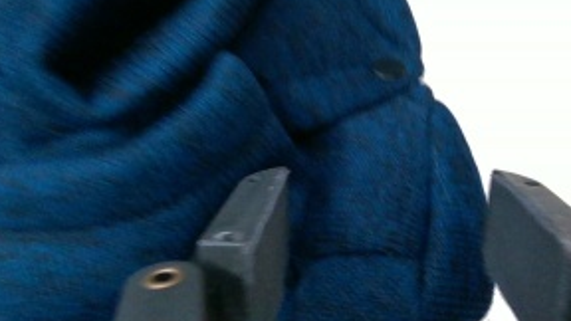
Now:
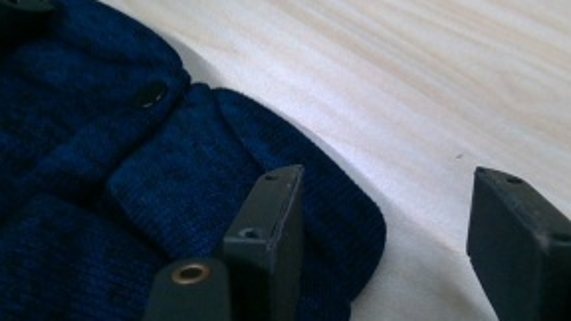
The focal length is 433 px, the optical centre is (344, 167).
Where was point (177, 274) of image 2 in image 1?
on the gripper
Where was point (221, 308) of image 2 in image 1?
on the gripper
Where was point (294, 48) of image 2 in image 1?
out of view
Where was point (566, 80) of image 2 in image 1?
out of view
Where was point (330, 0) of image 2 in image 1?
out of view
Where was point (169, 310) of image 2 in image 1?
on the gripper
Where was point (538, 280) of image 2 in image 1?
on the gripper
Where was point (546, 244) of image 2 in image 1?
on the gripper
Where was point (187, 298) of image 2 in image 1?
on the gripper
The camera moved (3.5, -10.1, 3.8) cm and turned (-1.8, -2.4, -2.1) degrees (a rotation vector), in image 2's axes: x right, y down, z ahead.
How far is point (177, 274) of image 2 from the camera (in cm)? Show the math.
Match in image 1: it moves with the camera, so can't triangulate
Estimated depth: about 6.6 cm
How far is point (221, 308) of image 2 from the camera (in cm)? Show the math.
Match in image 1: it moves with the camera, so can't triangulate
Estimated depth: about 5.9 cm
